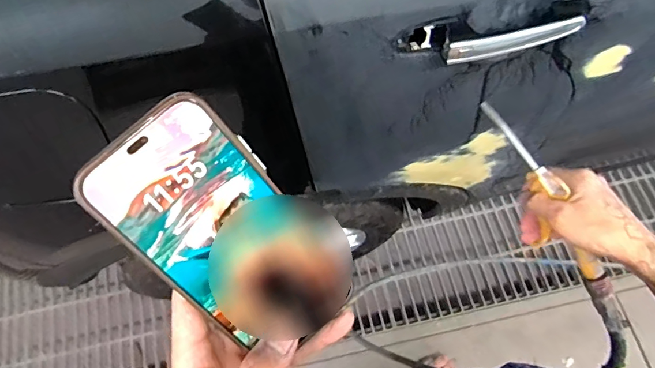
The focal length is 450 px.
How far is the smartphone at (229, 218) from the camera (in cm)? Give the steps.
Edges: (120, 135), (329, 323)
Real size across the line of sight: about 15.5 cm
Size in pixels = sqrt((329 - 120)^2 + (323 - 135)^2) = 281 px
Distance = focal length * real size / size in pixels = 450 * 15.5 / 281 = 24.8 cm
